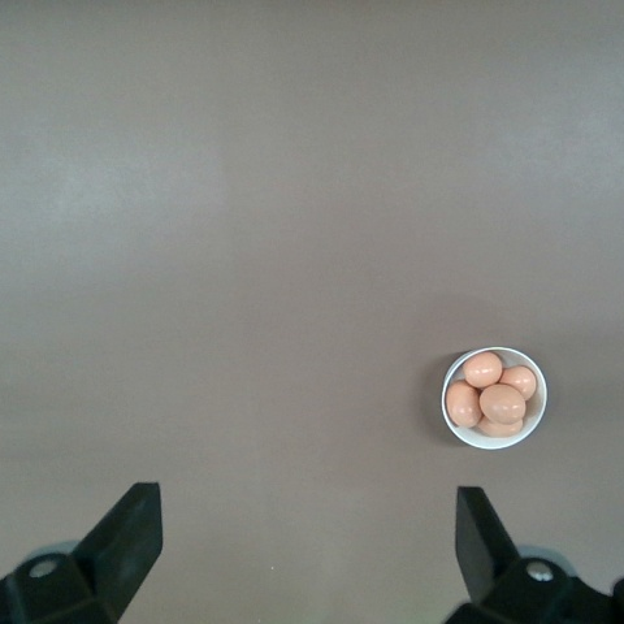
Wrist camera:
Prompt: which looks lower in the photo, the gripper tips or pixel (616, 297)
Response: The gripper tips are lower in the photo.

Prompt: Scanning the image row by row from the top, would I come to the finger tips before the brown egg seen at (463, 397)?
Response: No.

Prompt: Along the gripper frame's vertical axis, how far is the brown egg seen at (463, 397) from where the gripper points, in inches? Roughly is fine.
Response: You'd move 3 inches down.

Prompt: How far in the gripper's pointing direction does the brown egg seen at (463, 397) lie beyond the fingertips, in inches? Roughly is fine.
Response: It's 15 inches.

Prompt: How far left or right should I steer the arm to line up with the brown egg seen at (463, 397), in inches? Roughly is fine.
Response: Close to 6 inches to the right.

